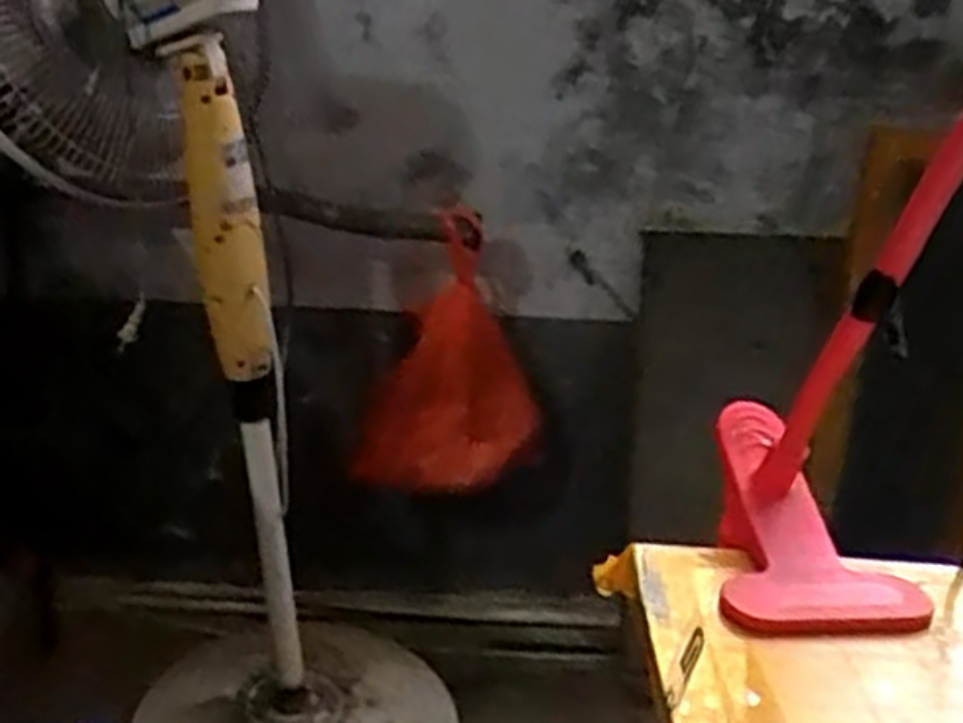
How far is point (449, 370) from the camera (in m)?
1.374
